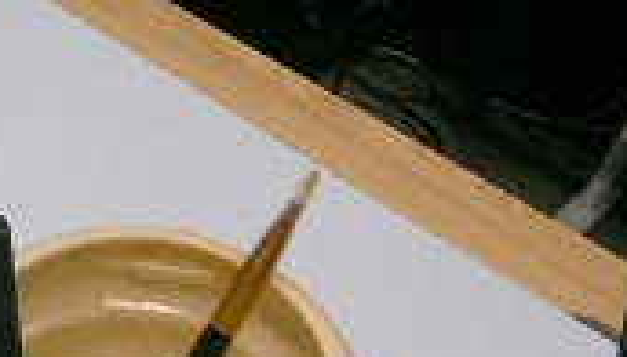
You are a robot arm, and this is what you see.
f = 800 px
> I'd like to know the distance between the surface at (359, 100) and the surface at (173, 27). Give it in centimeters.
roughly 130.7 cm
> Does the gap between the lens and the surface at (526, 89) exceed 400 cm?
nope
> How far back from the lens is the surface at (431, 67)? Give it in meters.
roughly 1.965 m
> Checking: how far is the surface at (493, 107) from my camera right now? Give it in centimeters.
roughly 193.1 cm
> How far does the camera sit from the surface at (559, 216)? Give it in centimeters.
roughly 164.9 cm
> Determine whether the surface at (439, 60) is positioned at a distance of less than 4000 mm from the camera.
yep
